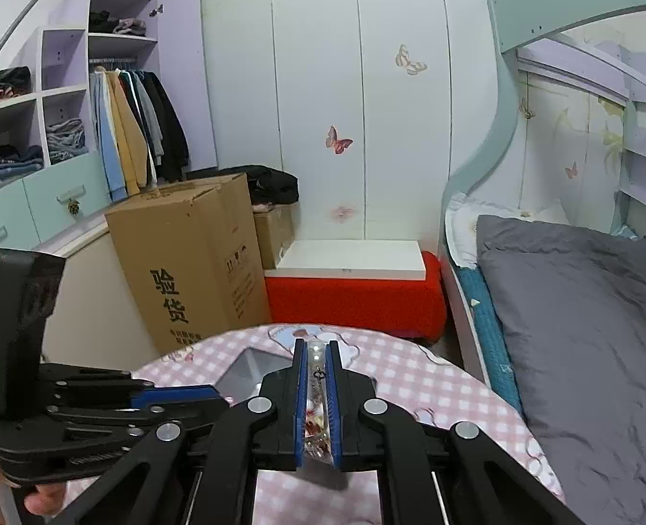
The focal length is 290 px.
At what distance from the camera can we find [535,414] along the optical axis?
438 millimetres

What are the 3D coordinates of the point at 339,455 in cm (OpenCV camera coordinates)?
(0.5, 4.7, 6.1)

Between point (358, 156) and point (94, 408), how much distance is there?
1326 mm

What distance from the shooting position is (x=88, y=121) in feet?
2.567

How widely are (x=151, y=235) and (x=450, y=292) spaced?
1127mm

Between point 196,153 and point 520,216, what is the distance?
1.612 metres

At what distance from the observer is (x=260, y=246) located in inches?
47.12

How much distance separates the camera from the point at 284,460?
0.200 feet

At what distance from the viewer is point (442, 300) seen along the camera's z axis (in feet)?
3.790

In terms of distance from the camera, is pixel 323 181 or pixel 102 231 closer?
pixel 102 231

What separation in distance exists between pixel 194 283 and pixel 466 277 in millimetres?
954

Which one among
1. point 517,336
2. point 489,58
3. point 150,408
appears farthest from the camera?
point 489,58

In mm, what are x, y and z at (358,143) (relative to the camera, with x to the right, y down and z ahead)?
(162, -538, 1255)

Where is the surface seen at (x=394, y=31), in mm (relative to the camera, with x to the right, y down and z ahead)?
(321, -1011, 971)

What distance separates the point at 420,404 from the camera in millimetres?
286

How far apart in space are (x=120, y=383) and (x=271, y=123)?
1.346 metres

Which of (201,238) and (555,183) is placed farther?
(555,183)

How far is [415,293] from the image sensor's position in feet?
3.737

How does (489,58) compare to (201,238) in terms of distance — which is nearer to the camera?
(201,238)

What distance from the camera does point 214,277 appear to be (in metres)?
0.842

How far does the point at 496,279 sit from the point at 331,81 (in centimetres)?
104.5

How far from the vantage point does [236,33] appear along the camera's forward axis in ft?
3.482

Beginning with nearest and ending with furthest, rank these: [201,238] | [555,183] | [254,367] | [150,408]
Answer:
[150,408] < [254,367] < [201,238] < [555,183]
